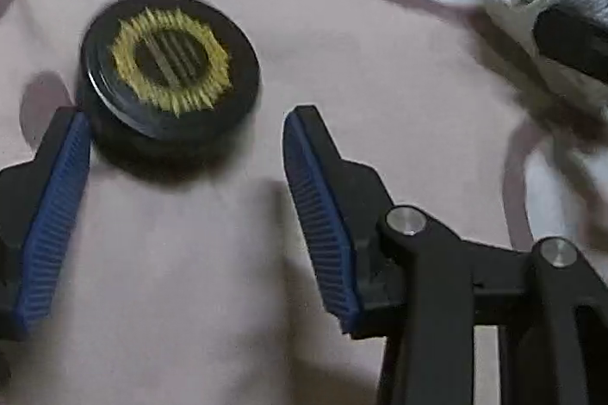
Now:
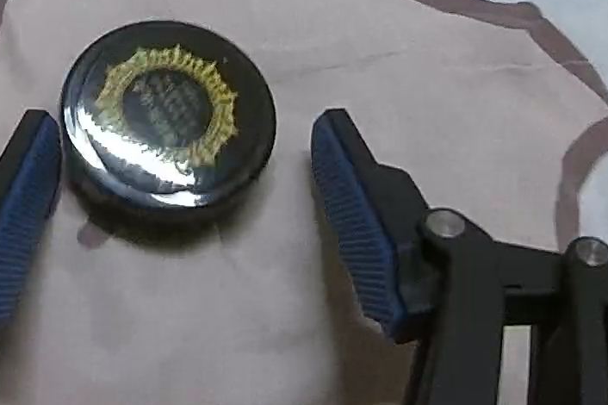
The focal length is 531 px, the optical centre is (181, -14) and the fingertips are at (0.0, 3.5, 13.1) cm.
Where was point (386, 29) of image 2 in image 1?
[353, 21]
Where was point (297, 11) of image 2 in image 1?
[276, 0]
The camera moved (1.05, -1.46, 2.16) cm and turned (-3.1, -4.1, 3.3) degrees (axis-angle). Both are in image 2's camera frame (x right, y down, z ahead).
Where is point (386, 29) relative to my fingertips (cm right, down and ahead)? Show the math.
In image 1: (353, 21)
Lens distortion: small
With the camera's turn undone = (353, 21) rotated by (3.1, 4.1, -3.3) degrees = (397, -19)
Shift in y = -19 − 29 = -48 px
Pixels from centre = -19 − (-14) = -5 px
Depth = (focal length × move down − pixels from centre × move ahead) / shift = (531 × (-1.46) − (-5) × 2.16) / (-48) = (-775.26 − (-10.8)) / (-48) = -764.46 / (-48) = 15.9 cm
Right of the camera ≈ 6.5 cm
Down from the camera ≈ 1.4 cm
From the fingertips = (right, down, depth) − fingertips = (6.5, 1.4, 15.9) − (0.0, 3.5, 13.1) = (6.5, -2.1, 2.8) cm
Would the fingertips close on that exact spot? no
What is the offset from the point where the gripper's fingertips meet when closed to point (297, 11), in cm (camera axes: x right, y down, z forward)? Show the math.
In image 1: (276, 0)
Lens distortion: small
With the camera's turn undone = (276, 0) rotated by (3.1, 4.1, -3.3) degrees = (316, -35)
Shift in y = -35 − 11 = -46 px
Pixels from centre = -35 − (-14) = -21 px
Depth = (focal length × move down − pixels from centre × move ahead) / shift = (531 × (-1.46) − (-21) × 2.16) / (-46) = (-775.26 − (-45.36)) / (-46) = -729.9 / (-46) = 15.9 cm
Right of the camera = (x − centre x) × depth / focal length = (297 − 181) × 15.9 / 531 = 3.5 cm
Down from the camera = (y − centre y) × depth / focal length = (11 − (-14)) × 15.9 / 531 = 0.7 cm
From the fingertips = (right, down, depth) − fingertips = (3.5, 0.7, 15.9) − (0.0, 3.5, 13.1) = (3.5, -2.8, 2.8) cm
Would the fingertips close on that exact spot? no
